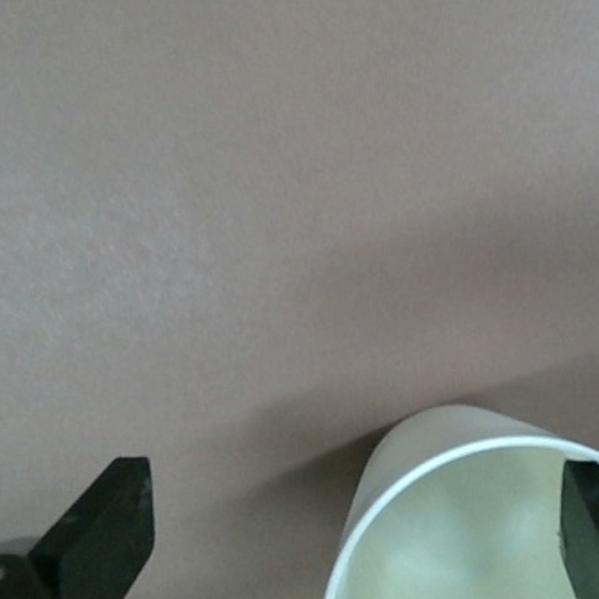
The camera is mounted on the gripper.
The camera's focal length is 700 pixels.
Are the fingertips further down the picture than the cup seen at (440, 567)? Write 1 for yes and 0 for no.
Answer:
0
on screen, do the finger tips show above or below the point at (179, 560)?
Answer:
above
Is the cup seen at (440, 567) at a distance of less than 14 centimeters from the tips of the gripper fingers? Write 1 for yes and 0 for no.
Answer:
1
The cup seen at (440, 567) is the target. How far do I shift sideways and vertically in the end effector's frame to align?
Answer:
right by 2.2 centimeters and down by 4.3 centimeters
